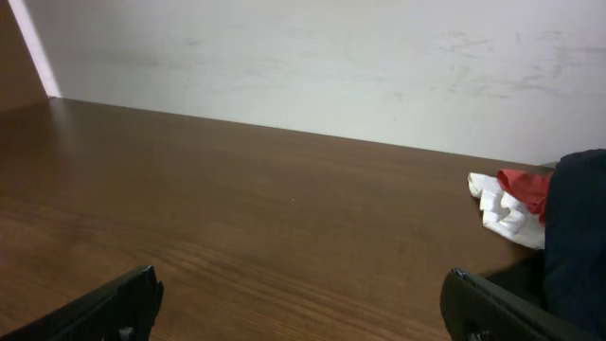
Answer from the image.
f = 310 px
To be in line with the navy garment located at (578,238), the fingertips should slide 27.2 cm to the right.
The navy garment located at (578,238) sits 29.9 cm from the camera.
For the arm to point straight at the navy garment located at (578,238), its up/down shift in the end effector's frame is 11.4 cm down.
